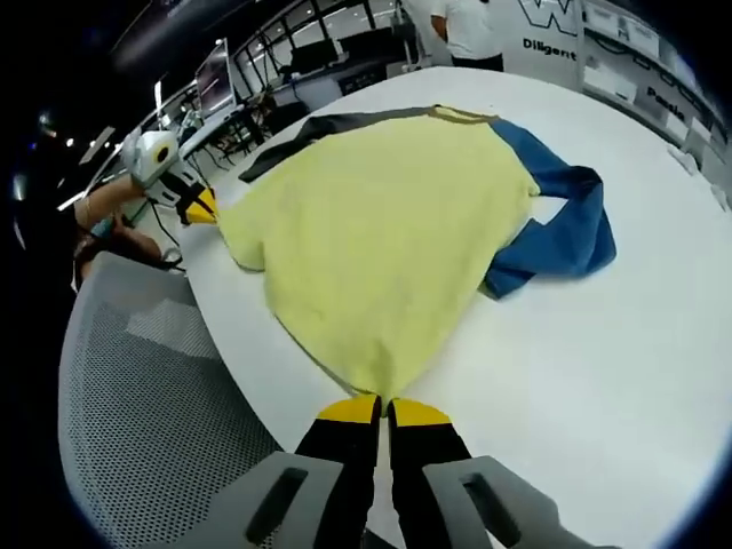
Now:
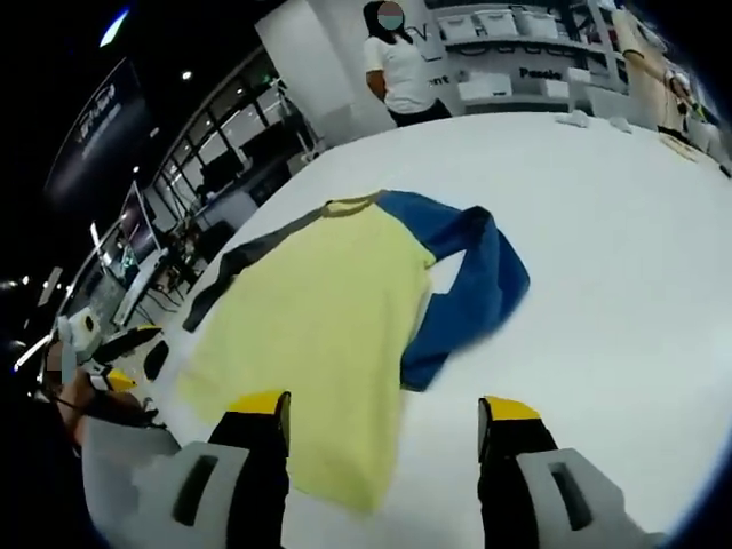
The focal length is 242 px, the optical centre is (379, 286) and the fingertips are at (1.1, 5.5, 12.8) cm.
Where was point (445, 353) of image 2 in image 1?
[531, 274]
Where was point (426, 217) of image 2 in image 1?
[537, 155]
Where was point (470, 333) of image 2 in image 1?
[558, 269]
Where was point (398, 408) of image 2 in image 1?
[462, 312]
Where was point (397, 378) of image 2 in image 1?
[481, 273]
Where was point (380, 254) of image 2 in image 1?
[486, 165]
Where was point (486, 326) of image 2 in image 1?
[573, 271]
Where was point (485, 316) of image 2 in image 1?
[575, 260]
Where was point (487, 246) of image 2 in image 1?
[592, 204]
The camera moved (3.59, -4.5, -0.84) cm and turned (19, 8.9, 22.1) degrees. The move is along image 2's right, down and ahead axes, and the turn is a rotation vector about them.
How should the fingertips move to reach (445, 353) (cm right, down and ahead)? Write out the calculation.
Same point in image 1: (531, 274)
Lens distortion: too large to triangulate
Estimated depth ≈ 18.1 cm
Right of the camera ≈ 5.2 cm
Down from the camera ≈ 5.3 cm
From the fingertips = (right, down, depth) - fingertips = (5.2, 5.3, 18.1) - (1.1, 5.5, 12.8) = (4.1, -0.2, 5.3) cm
Is that point where the fingertips would close? no
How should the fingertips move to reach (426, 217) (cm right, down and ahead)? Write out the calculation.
Same point in image 1: (537, 155)
Lens distortion: too large to triangulate
Estimated depth ≈ 30.6 cm
Right of the camera ≈ 6.2 cm
Down from the camera ≈ -9.1 cm
From the fingertips = (right, down, depth) - fingertips = (6.2, -9.1, 30.6) - (1.1, 5.5, 12.8) = (5.1, -14.6, 17.8) cm
Is that point where the fingertips would close? no
